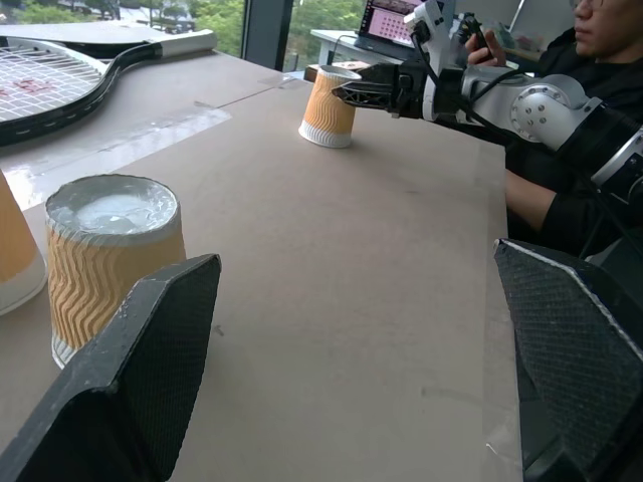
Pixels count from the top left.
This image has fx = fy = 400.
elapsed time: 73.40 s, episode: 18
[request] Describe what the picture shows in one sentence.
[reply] A robot arm reaches for an upside-down paper cup on a table, with more cups and a racket on the left, a seated person on the right and black gripper fingers in the foreground.
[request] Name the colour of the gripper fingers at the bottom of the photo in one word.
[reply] Black
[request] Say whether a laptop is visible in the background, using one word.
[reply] Yes
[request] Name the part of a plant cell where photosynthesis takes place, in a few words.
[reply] The chloroplast
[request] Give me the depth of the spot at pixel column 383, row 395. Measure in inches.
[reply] 9.1 inches.
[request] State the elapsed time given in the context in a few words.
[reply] 73.40 s
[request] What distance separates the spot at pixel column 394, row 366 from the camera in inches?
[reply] 9.8 inches.
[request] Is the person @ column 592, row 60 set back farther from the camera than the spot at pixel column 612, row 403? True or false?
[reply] True.
